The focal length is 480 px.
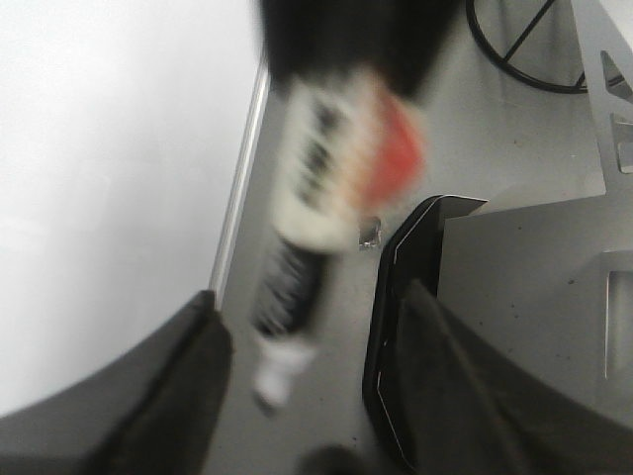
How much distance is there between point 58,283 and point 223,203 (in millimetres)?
139

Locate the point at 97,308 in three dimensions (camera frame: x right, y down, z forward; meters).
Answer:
(-0.135, 0.057, 0.299)

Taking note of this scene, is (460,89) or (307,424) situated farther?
(460,89)

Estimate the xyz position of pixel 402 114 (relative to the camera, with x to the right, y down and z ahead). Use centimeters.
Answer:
(1.4, -1.7, 7.9)

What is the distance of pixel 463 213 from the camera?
3.130ft

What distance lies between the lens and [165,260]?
34.2 centimetres

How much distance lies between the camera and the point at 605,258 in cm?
48.7

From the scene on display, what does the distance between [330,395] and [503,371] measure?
96.3 centimetres

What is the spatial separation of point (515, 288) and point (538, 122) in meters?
0.663

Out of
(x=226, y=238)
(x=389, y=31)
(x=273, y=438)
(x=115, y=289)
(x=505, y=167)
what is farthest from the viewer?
(x=505, y=167)

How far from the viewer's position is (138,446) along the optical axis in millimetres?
67

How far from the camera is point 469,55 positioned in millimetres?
1187

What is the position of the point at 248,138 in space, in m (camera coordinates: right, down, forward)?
(-0.058, -0.065, 0.410)

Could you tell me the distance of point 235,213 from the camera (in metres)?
0.397

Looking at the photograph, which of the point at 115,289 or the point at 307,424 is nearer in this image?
the point at 115,289

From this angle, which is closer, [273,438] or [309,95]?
[309,95]

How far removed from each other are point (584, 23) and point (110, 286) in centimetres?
40.0

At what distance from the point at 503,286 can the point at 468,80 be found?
67.4cm

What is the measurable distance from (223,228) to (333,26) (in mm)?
326

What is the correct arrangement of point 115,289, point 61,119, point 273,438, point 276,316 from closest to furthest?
point 276,316 < point 61,119 < point 115,289 < point 273,438

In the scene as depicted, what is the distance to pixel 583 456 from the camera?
0.202ft

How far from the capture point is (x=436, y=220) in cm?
94.8

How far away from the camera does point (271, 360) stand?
0.372ft
